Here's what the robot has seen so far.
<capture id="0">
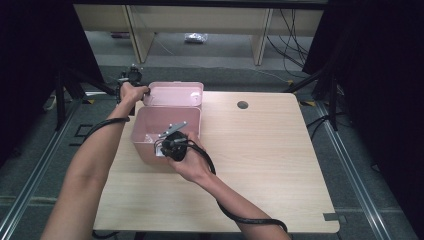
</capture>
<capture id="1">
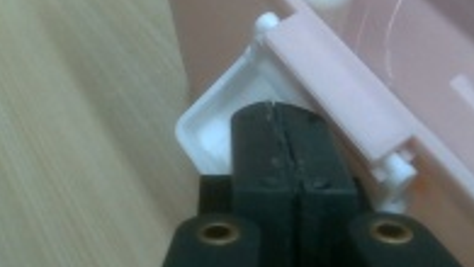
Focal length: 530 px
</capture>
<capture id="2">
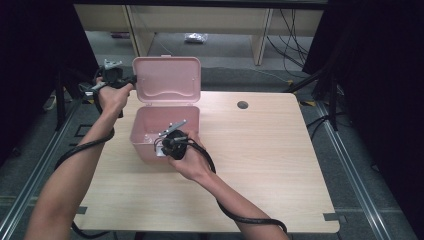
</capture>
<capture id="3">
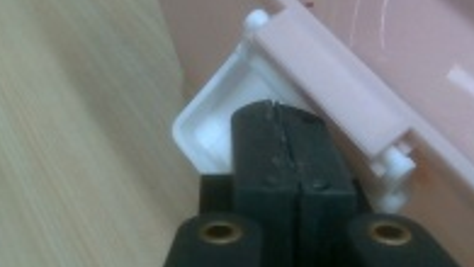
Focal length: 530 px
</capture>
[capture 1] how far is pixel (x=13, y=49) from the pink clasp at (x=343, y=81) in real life 21.1cm
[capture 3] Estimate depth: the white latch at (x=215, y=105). 9.7cm
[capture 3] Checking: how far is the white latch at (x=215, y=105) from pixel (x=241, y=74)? 0.8cm
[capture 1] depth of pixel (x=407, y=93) 23.3cm
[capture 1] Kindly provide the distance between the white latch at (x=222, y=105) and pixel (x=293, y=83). 1.7cm
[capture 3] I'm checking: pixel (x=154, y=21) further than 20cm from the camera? Yes
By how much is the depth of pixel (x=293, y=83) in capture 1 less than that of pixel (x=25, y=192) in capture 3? 13.5cm
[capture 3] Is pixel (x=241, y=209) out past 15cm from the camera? No
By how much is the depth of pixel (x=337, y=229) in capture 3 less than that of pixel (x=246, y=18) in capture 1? 3.4cm
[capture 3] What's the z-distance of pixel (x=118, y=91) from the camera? 24.1cm
